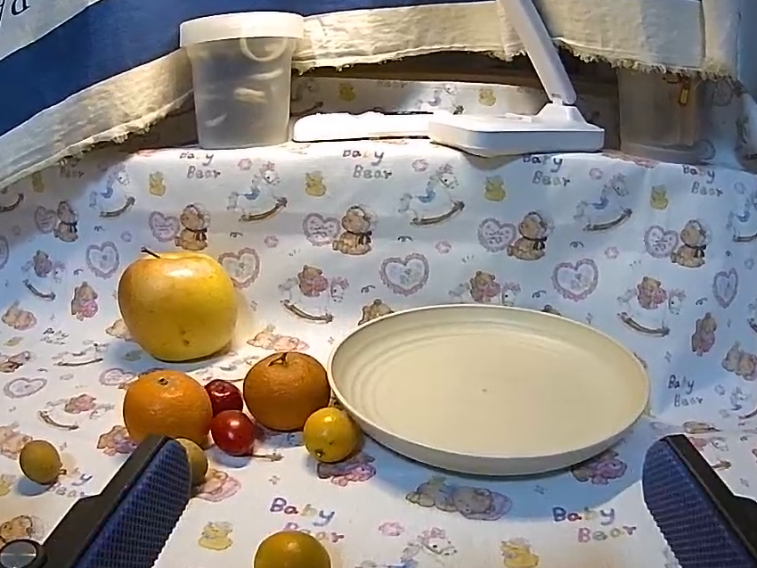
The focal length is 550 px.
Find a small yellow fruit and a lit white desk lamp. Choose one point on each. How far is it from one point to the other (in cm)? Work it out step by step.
Small yellow fruit: pixel (331, 434), depth ~ 26.5 cm
Lit white desk lamp: pixel (516, 134), depth ~ 37.7 cm
Difference in the image plane ~ 21.4 cm
Depth difference = 37.7 - 26.5 = 11.2 cm
Straight-line distance = sqrt(difference in the image plane**2 + depth difference**2) = sqrt(21.4**2 + 11.2**2) = 24.2 cm
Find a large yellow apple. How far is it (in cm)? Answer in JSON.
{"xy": [178, 305], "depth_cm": 34.5}
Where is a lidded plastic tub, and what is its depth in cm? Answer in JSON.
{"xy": [240, 80], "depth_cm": 38.9}
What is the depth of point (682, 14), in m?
0.314
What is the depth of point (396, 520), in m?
0.233
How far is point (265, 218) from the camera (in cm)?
40.7
